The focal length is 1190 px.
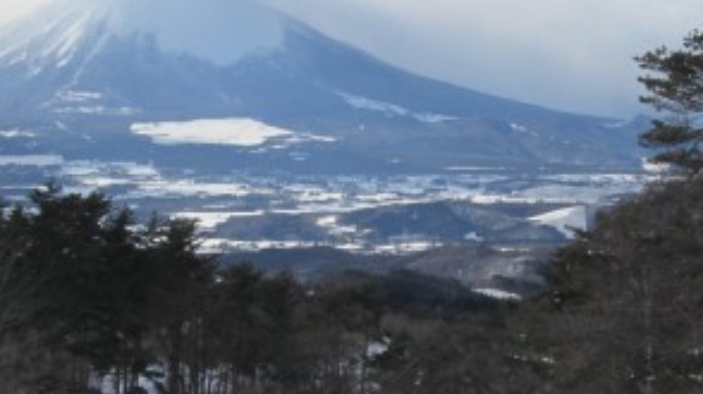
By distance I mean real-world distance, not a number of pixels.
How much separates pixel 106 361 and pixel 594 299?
20395mm

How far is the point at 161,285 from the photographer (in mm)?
42471

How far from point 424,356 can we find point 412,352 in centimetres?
201

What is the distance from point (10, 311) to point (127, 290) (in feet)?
32.6

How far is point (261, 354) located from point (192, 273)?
562 cm

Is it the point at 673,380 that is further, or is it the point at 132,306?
the point at 132,306

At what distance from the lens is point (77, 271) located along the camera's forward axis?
1536 inches

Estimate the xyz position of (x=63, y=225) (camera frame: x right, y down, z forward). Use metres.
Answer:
(-9.60, 0.97, 40.47)

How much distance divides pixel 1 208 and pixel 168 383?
1456cm

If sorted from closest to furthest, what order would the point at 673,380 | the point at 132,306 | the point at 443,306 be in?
the point at 673,380 < the point at 132,306 < the point at 443,306

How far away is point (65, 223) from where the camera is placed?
133ft

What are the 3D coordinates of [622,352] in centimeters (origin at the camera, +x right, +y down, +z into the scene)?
(545, 312, 2350)

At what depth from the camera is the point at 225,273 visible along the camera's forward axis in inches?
1976

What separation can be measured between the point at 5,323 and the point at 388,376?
1993 cm

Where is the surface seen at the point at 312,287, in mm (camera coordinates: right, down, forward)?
(-2016, 4725, 61901)

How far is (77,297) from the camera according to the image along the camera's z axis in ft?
130

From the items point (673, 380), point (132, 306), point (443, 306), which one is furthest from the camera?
point (443, 306)

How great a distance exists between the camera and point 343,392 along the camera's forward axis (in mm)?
43059

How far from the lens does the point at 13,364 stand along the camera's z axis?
30989mm

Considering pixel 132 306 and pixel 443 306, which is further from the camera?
pixel 443 306

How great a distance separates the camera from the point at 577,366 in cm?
2427

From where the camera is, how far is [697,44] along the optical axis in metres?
26.9
